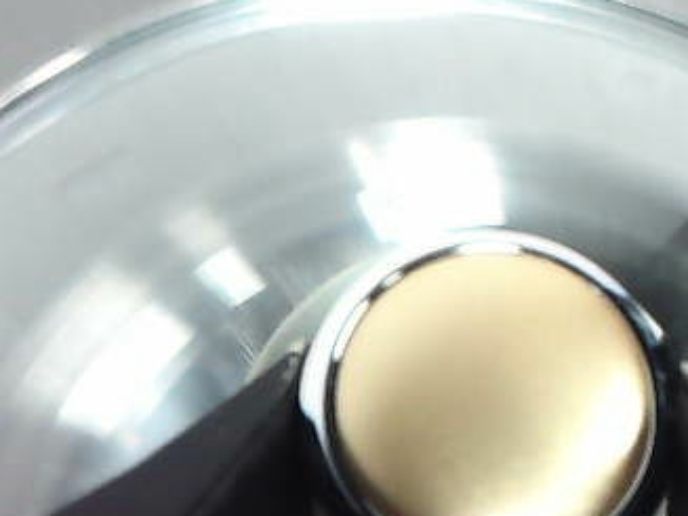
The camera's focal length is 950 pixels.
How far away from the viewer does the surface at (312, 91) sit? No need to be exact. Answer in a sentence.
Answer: The camera is 213 mm from the surface at (312, 91).
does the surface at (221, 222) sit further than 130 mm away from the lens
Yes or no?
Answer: Yes
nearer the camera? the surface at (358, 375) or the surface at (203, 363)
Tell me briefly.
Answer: The surface at (358, 375), it seems.
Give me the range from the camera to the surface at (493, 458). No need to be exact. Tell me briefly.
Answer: Maybe 98 mm.
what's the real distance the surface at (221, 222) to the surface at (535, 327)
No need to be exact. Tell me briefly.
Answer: Straight line: 123 mm.
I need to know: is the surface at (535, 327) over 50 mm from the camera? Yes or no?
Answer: Yes
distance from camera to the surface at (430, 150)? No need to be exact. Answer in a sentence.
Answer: The camera is 214 mm from the surface at (430, 150).
